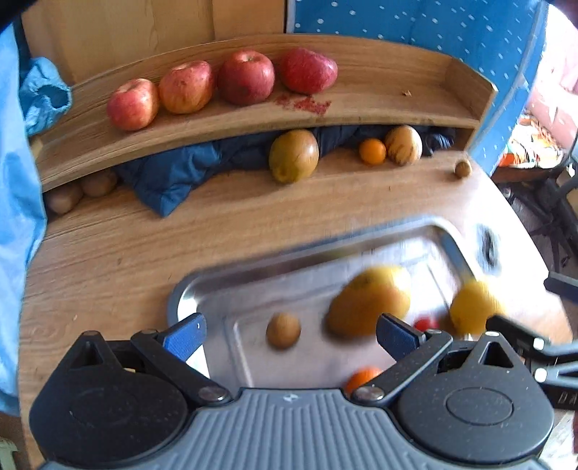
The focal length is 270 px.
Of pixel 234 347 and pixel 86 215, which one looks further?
pixel 86 215

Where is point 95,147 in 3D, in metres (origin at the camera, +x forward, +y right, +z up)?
(0.239, -0.232, 0.121)

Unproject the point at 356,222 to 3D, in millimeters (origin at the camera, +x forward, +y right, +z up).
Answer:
(278, 70, 29)

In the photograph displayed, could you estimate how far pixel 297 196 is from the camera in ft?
0.963

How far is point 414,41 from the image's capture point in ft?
0.961

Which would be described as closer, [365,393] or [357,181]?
[365,393]

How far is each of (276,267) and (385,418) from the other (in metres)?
0.191

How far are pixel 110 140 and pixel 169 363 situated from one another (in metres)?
0.293

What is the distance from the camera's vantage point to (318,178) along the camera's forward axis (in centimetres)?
30.9

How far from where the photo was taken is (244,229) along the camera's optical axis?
268mm

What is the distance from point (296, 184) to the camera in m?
0.302

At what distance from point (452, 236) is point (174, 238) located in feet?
0.979

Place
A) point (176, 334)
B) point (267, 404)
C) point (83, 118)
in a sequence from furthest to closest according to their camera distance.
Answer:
point (83, 118)
point (176, 334)
point (267, 404)

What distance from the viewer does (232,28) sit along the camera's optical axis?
24.1cm

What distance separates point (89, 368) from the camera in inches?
2.30

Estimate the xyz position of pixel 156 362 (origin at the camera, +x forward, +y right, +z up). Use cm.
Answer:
(7.2, -4.2, -3.5)

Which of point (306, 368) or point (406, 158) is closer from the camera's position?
point (306, 368)

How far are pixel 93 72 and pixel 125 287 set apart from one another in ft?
0.949

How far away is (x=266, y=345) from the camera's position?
0.688 feet

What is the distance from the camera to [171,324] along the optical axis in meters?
0.200

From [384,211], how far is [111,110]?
328 millimetres

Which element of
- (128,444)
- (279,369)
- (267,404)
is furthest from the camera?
(279,369)

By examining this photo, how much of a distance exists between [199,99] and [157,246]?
0.535ft
